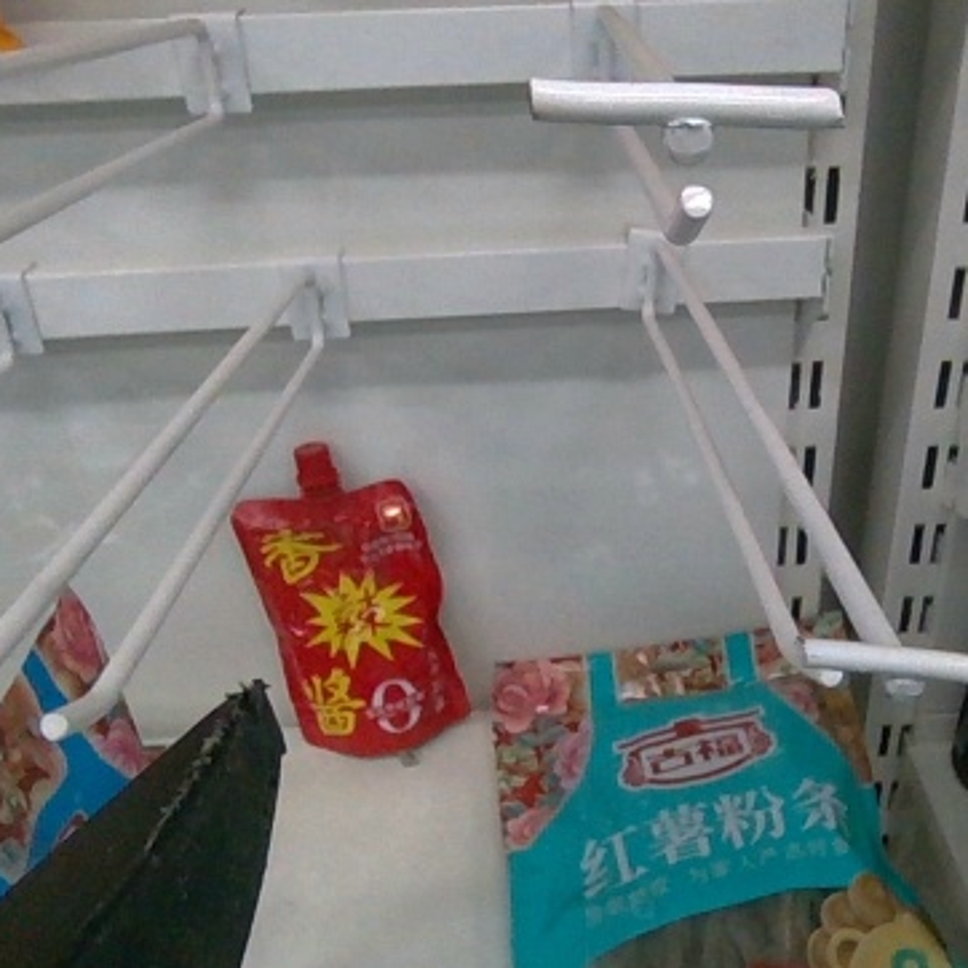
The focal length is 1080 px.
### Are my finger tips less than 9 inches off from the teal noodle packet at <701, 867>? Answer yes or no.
no

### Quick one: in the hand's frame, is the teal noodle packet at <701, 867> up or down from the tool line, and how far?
11.7 inches down

